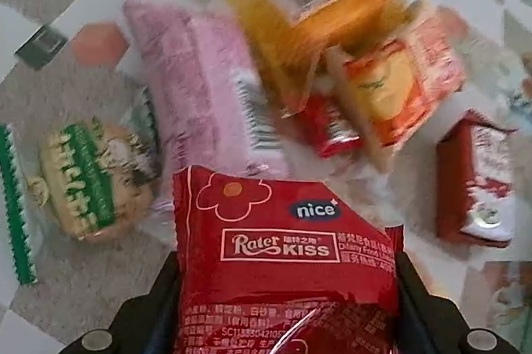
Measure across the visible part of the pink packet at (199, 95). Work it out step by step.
Actual span ≈ 4.8 cm
Endpoints: (152, 103), (261, 85)
Span in the image = √((261 − 152)² + (103 − 85)²) = 110 px
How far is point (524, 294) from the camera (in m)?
0.22
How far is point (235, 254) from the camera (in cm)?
9.6
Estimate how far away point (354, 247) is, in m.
0.10
